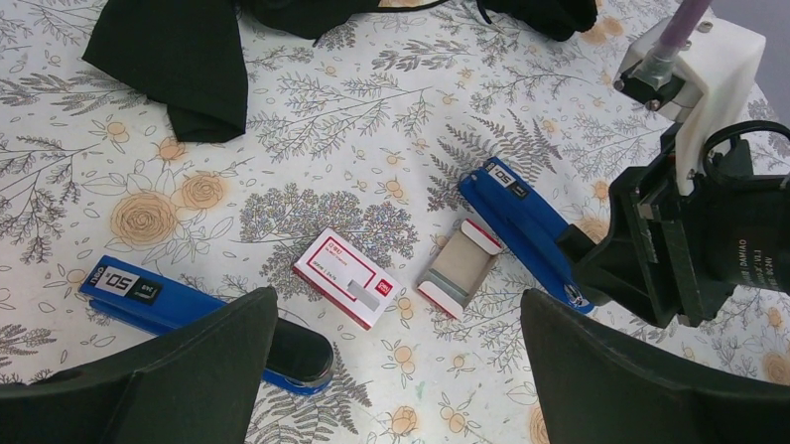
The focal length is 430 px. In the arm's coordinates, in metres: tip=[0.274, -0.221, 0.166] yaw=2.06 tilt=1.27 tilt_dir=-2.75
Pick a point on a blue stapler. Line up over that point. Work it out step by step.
Blue stapler: at (513, 209)
Going straight down, the gripper lands at: (334, 352)
Offset right in the picture ≈ 0.128 m
Offset up in the picture ≈ 0.110 m
Picture right, in the arm's axes = (cos(yaw), sin(yaw)) = (cos(2.06), sin(2.06)) = (-0.470, 0.883)
Picture up, in the arm's axes = (-sin(yaw), cos(yaw)) = (-0.883, -0.470)
Move = offset right * picture right + offset up * picture up = 0.128 * (-0.470, 0.883) + 0.110 * (-0.883, -0.470) = (-0.157, 0.061) m
New position = tip + move = (0.274, -0.221) + (-0.157, 0.061) = (0.117, -0.160) m
Distance to move = sqrt((-0.157)^2 + 0.061^2) = 0.168 m
Lined up already (within 0.02 m)? 0.168 >= 0.02, so no
